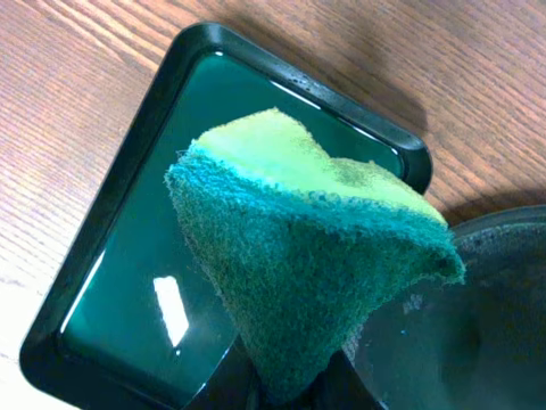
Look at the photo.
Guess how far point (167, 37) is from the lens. 0.270 metres
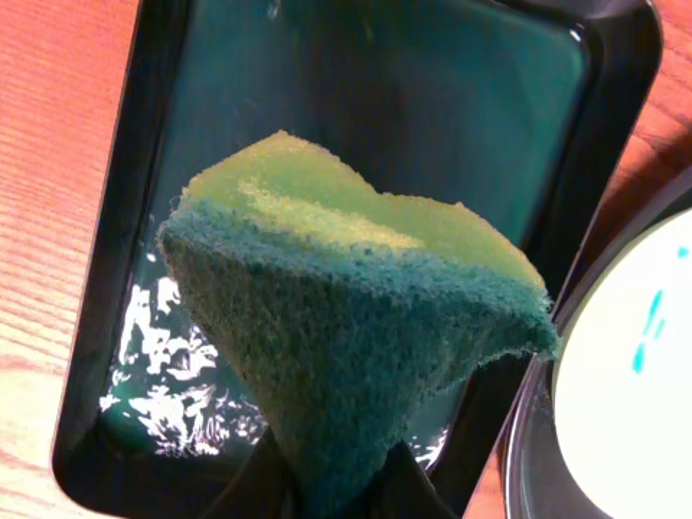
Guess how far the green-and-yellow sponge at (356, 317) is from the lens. 0.064 metres
